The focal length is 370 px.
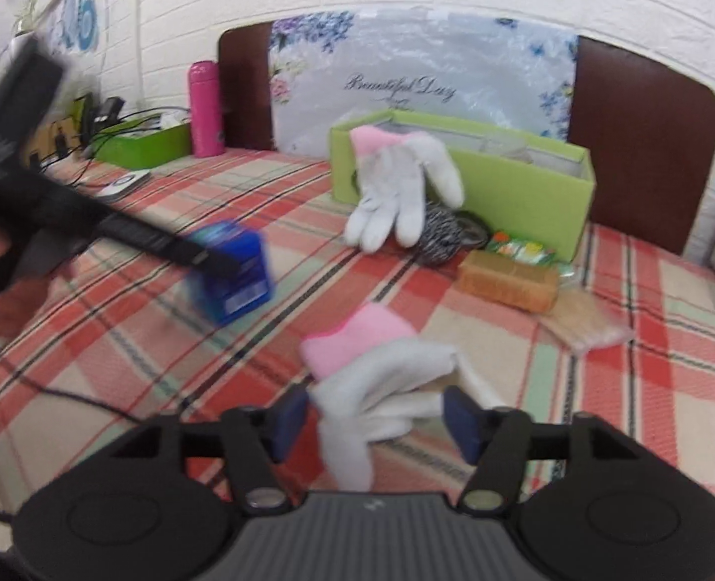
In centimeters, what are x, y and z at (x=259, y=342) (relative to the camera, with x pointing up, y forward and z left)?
(-3.4, 24.2, 6.6)

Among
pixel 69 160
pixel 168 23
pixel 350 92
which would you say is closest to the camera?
pixel 350 92

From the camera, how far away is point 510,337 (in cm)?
24.8

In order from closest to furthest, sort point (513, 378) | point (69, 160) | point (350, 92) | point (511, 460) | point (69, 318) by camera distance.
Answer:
point (511, 460) → point (513, 378) → point (69, 318) → point (350, 92) → point (69, 160)

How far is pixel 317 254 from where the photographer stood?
0.331m

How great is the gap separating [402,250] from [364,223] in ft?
0.138

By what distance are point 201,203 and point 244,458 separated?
0.439 metres

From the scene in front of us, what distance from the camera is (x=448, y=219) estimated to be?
315 mm

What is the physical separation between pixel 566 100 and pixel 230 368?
1.518 ft

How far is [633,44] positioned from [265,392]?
546 millimetres

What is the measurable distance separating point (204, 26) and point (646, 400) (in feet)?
3.036

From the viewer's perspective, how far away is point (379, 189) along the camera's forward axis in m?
0.351

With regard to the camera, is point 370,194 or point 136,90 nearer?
point 370,194

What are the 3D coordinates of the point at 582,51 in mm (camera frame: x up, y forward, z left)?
(294, 316, -267)

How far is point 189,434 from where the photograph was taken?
8.1 cm

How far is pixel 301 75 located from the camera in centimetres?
53.0

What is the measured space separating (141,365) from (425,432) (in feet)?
0.621

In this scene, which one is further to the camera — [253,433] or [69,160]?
[69,160]

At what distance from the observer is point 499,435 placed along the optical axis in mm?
77

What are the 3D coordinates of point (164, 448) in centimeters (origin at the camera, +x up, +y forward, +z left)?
(-3.5, 7.0, 4.4)

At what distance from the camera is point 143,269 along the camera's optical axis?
12.62 inches

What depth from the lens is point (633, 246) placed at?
1.137 ft
